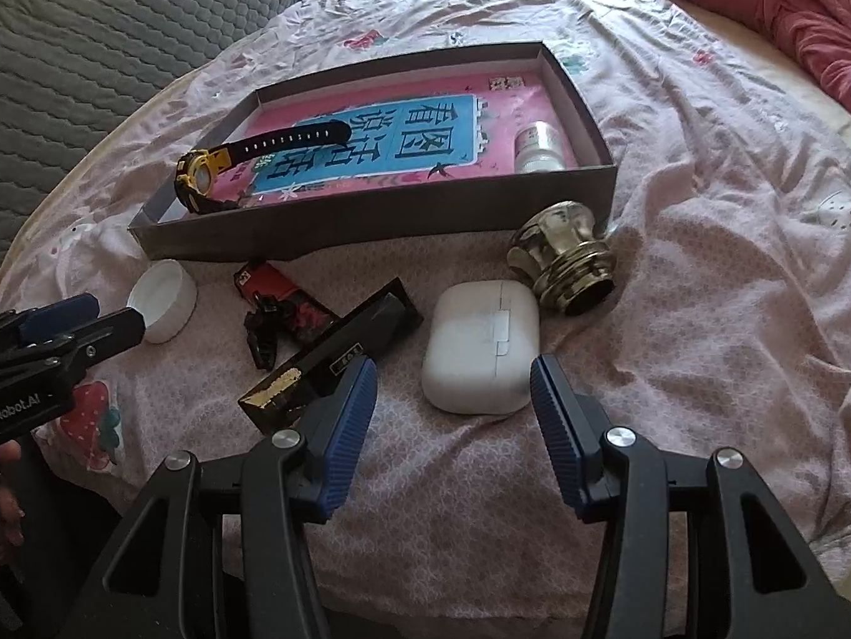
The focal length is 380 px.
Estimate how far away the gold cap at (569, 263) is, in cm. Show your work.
True size ≈ 4.4 cm
Endpoints: (533, 217), (600, 302)
Size in the image = √((600 − 533)² + (302 − 217)²) = 108 px
Distance from the camera = focal length × true size ÷ size in the image = 380 × 4.4 ÷ 108 = 15.5 cm
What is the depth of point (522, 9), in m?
0.524
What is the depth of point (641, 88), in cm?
30.5
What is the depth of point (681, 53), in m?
0.370
